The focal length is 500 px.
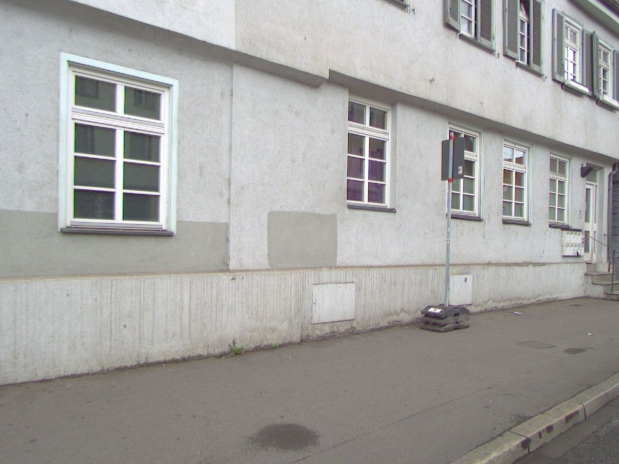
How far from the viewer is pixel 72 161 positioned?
16.5 ft

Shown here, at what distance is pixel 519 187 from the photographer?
35.0 feet

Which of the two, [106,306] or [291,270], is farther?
[291,270]

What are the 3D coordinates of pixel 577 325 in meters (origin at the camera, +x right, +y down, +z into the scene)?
(4.42, 1.50, 8.18)

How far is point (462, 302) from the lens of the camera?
901cm

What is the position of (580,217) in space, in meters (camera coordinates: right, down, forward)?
(6.73, -0.33, 12.42)

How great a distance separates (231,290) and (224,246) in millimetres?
525

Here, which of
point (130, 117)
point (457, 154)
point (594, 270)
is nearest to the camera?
point (130, 117)

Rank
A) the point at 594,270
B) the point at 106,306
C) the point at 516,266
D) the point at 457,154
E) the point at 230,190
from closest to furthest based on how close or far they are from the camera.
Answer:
the point at 106,306 → the point at 230,190 → the point at 457,154 → the point at 516,266 → the point at 594,270

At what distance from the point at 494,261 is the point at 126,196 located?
7261 mm

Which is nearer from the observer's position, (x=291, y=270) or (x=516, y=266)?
(x=291, y=270)

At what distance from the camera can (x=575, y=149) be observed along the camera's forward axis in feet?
40.2

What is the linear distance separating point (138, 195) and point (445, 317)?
4.78 metres

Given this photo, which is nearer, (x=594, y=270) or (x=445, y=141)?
(x=445, y=141)

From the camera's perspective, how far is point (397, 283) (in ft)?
25.8

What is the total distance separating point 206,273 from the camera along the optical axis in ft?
18.5

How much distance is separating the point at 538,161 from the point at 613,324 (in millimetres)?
4105

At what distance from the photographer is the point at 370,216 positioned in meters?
7.61

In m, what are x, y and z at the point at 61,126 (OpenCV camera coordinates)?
(-2.44, -1.00, 4.91)

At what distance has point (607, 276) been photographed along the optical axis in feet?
42.0

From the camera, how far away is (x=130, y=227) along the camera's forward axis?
5.33 metres

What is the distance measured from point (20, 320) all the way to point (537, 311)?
8788 millimetres

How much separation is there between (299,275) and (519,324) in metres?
4.10
